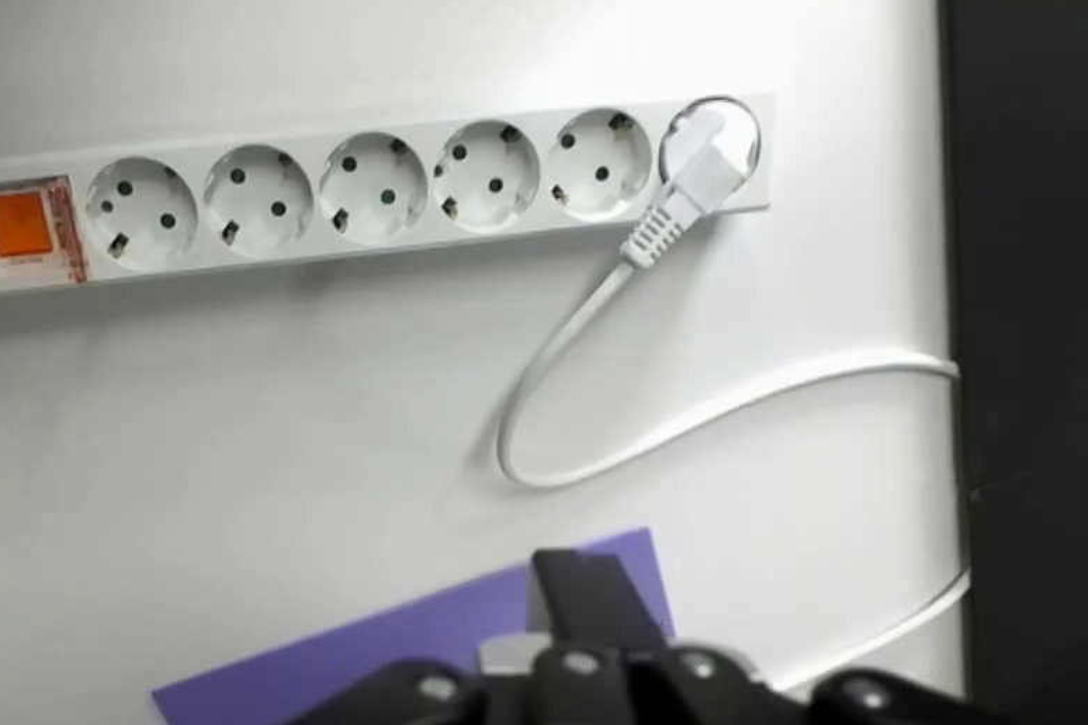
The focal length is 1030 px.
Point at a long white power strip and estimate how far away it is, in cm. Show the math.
Location: (106, 215)
Edge pixels: (294, 134), (306, 260)
Size in pixels = √((306 − 294)² + (260 − 134)²) = 127 px
Actual size ≈ 4.5 cm
Distance = focal length × actual size ÷ size in pixels = 1030 × 4.5 ÷ 127 = 36.5 cm
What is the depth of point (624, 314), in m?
0.462
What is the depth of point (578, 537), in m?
0.508
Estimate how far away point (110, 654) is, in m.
0.508
